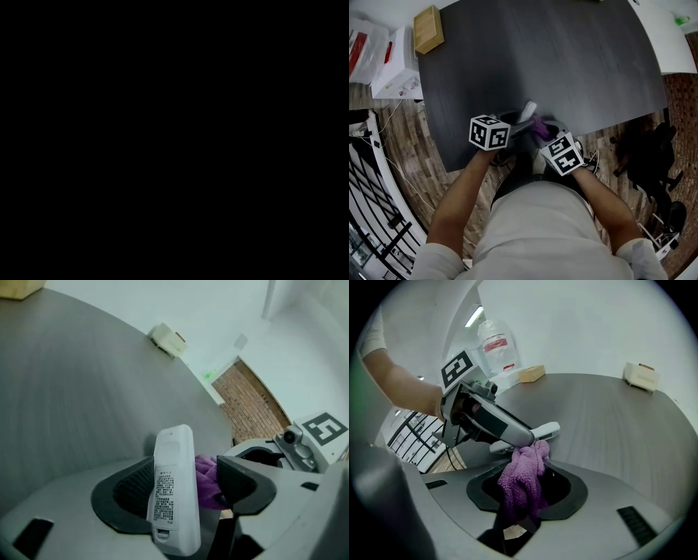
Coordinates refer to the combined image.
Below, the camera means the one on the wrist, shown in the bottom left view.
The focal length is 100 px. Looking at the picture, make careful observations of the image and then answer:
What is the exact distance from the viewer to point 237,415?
149.8 cm

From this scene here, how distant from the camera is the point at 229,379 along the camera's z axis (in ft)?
4.803

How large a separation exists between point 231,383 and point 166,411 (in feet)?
5.407

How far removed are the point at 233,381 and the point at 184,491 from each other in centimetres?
178.6

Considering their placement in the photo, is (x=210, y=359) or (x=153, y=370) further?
(x=210, y=359)

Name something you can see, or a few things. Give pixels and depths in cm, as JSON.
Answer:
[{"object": "remote control", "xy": [172, 459], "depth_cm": 10.0}]

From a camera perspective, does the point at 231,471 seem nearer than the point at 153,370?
Yes

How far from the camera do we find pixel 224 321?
655mm

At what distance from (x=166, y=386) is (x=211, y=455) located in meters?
0.225

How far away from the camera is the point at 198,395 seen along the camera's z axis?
50.9 centimetres

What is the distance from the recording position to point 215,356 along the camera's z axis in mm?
1175

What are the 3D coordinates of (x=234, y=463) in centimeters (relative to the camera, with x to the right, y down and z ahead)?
(4.3, 3.3, 6.7)

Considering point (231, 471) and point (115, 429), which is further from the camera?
point (115, 429)

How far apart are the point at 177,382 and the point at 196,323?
643 mm

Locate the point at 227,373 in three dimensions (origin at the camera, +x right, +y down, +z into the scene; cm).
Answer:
(86.3, -75.3, 145.8)

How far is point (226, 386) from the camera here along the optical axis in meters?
1.500

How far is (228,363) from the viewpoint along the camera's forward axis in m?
1.328

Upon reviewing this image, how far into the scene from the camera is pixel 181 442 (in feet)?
0.345
